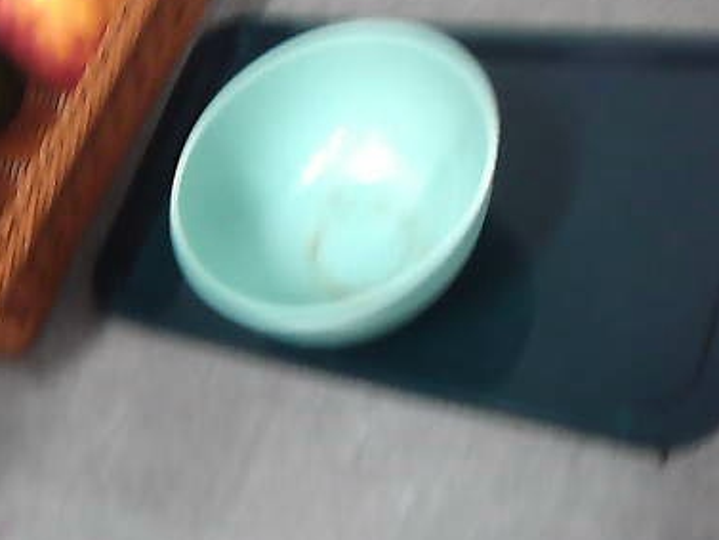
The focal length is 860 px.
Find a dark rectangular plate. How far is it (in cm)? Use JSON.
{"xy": [601, 313], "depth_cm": 30.8}
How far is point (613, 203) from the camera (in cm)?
32.2
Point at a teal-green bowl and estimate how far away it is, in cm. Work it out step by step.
Pixel: (334, 178)
Opposite edges: (297, 341), (368, 21)
Span in the image = √((368 - 297)² + (341 - 21)²) = 328 px
True span ≈ 12.7 cm
Depth = focal length × true span / span in the image = 860 × 12.7 / 328 = 33.3 cm
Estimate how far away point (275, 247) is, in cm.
35.5
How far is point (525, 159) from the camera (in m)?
0.344
